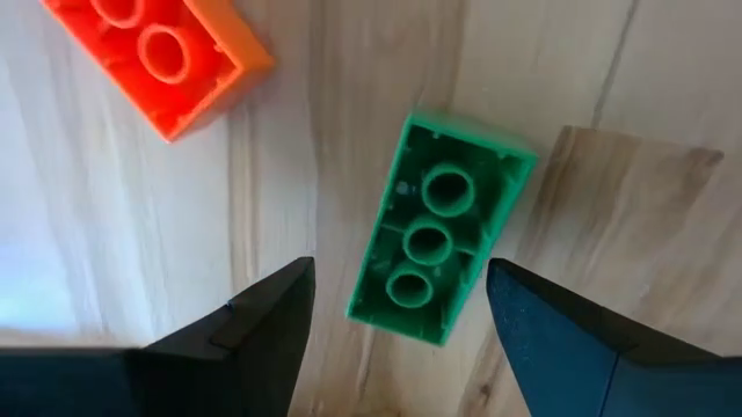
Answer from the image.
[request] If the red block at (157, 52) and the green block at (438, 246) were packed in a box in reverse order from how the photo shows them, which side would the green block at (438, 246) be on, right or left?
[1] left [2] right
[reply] [1]
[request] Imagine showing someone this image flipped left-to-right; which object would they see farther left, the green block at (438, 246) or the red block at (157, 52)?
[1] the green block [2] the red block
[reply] [1]
